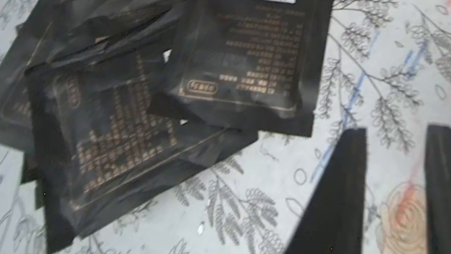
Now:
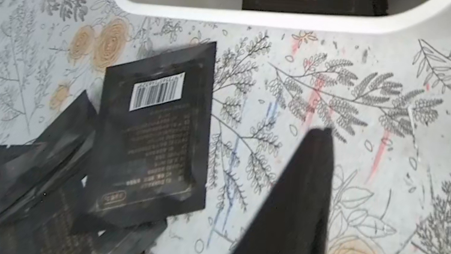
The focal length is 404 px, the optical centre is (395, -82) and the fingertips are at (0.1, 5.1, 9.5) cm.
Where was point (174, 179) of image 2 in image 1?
[277, 92]
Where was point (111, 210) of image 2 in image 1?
[197, 101]
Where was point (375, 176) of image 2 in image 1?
out of view
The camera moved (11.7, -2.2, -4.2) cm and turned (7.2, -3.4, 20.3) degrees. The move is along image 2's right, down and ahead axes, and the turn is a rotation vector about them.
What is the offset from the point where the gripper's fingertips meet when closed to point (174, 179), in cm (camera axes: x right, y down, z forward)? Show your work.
Same point in image 1: (277, 92)
Lens distortion: small
Corrected for the turn = (277, 92) rotated by (-7.2, 3.4, -20.3) degrees = (375, 181)
Parallax in x = 375 − 174 = 201 px
Pixels from centre = 375 − 395 = -20 px
Depth = (focal length × move right − pixels from centre × move ahead) ÷ parallax = (404 × 11.7 − (-20) × (-4.2)) ÷ 201 = (4726.8 − 84) ÷ 201 = 4642.8 ÷ 201 = 23.1 cm
Right of the camera ≈ -12.7 cm
Down from the camera ≈ 13.9 cm
From the fingertips = (right, down, depth) − fingertips = (-12.7, 13.9, 23.1) − (0.1, 5.1, 9.5) = (-12.8, 8.8, 13.6) cm
Would closing now pinch that exact spot? no
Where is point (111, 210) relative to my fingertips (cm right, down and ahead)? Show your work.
Same point in image 1: (197, 101)
Lens distortion: small
Corrected for the turn = (197, 101) rotated by (-7.2, 3.4, -20.3) degrees = (300, 218)
Parallax in x = 300 − 111 = 189 px
Pixels from centre = 300 − 395 = -95 px
Depth = (focal length × move right − pixels from centre × move ahead) ÷ parallax = (404 × 11.7 − (-95) × (-4.2)) ÷ 189 = (4726.8 − 399) ÷ 189 = 4327.8 ÷ 189 = 22.9 cm
Right of the camera ≈ -16.1 cm
Down from the camera ≈ 15.5 cm
From the fingertips = (right, down, depth) − fingertips = (-16.1, 15.5, 22.9) − (0.1, 5.1, 9.5) = (-16.2, 10.4, 13.4) cm
Would closing now pinch that exact spot? no
